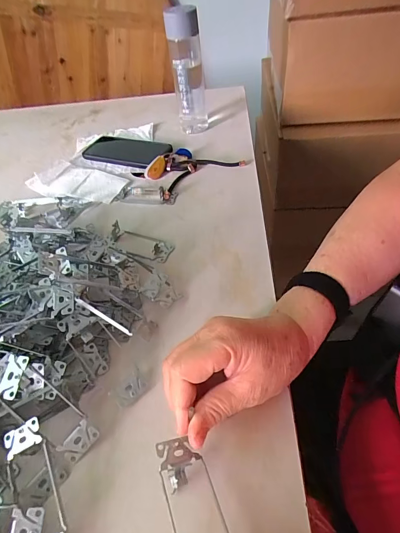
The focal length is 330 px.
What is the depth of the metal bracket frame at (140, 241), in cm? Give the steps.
Endpoints: (110, 232), (169, 256)
Real size ≈ 8.6 cm
Size in the image = √((169 − 110)² + (256 − 232)²) = 64 px
Distance from the camera = focal length × real size ÷ size in the image = 330 × 8.6 ÷ 64 = 44.3 cm
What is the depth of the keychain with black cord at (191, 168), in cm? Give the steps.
Endpoints: (163, 199), (249, 161)
Real size ≈ 16.1 cm
Size in the image = √((249 − 163)² + (199 − 161)²) = 94 px
Distance from the camera = focal length × real size ÷ size in the image = 330 × 16.1 ÷ 94 = 56.5 cm
